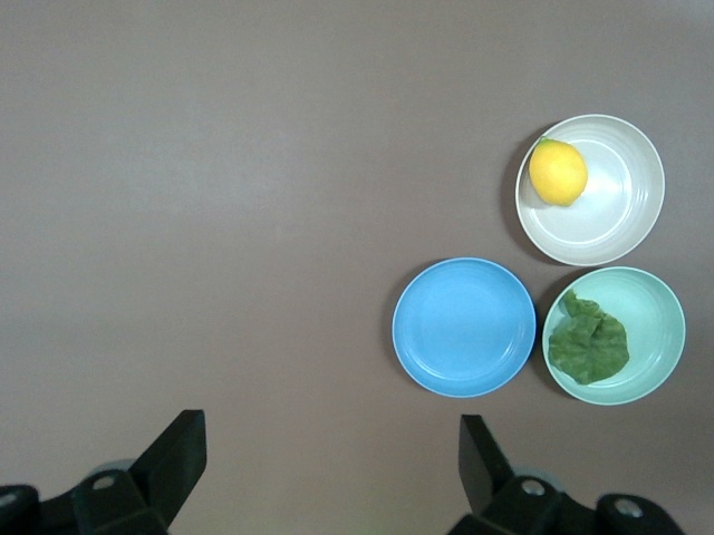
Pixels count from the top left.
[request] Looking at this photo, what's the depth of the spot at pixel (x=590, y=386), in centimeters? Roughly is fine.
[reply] Depth: 62cm.
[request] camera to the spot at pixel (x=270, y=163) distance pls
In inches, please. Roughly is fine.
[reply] Around 23in.
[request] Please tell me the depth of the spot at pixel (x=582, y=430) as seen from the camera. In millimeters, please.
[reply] I'd estimate 635mm.
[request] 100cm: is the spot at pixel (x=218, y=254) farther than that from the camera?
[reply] Nope
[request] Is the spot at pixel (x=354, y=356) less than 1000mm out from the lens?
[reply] Yep
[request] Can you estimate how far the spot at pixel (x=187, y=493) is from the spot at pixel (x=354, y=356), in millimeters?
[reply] Straight line: 492mm.
